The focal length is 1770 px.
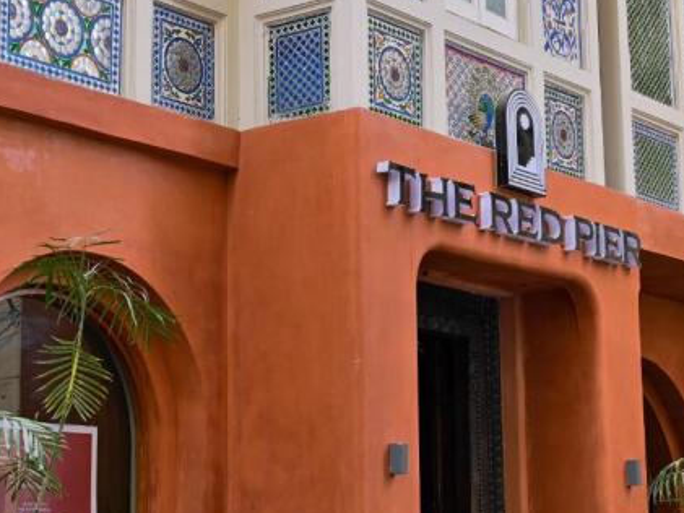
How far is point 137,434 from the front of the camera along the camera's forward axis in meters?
9.40

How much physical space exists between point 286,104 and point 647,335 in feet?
15.8

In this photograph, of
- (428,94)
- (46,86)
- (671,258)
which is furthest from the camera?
(671,258)

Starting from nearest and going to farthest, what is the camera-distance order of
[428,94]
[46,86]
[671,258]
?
[46,86]
[428,94]
[671,258]

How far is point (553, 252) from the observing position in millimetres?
10693

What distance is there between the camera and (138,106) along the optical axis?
901 cm

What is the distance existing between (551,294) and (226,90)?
2.77 metres

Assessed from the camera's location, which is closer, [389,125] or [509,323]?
[389,125]

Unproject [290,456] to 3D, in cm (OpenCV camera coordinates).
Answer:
(-26, 102, 904)

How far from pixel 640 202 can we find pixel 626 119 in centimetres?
65

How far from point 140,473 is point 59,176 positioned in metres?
1.71

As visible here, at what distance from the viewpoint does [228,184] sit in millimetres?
9603

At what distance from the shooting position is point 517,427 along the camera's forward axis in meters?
11.5

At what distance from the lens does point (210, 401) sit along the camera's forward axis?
30.6 feet

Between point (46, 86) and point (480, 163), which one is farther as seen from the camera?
point (480, 163)

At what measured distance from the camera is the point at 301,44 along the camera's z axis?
31.5 feet

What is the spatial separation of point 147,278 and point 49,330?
560 mm

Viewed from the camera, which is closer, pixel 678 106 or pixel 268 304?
pixel 268 304

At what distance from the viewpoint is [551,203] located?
10697mm

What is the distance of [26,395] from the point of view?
884 cm

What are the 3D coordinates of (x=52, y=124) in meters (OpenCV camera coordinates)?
(-1.41, -0.65, 8.63)

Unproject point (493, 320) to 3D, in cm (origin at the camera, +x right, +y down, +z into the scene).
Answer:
(100, 42, 1172)

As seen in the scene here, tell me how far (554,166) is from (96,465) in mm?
3756
